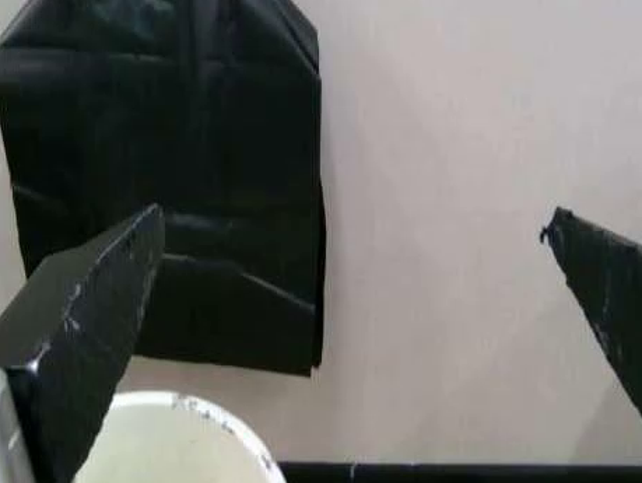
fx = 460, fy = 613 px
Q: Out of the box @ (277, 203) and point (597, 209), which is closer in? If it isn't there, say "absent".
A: absent
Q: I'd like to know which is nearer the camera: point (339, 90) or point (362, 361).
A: point (339, 90)
